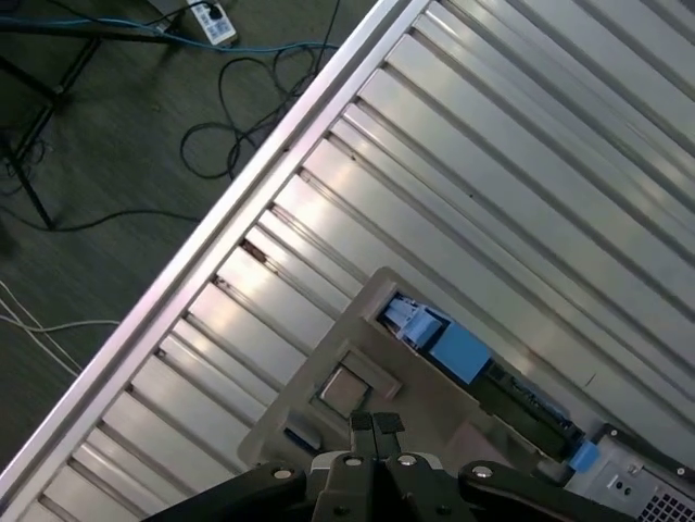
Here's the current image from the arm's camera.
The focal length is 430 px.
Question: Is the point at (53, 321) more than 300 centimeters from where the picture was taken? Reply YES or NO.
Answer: NO.

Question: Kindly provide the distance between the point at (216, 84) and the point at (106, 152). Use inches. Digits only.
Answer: 14.2

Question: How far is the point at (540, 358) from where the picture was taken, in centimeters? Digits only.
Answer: 38.4

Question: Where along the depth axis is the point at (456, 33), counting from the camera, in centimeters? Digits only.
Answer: 38.4

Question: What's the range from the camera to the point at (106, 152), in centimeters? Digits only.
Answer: 119.4

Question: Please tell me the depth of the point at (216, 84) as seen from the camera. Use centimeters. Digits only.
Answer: 121.1

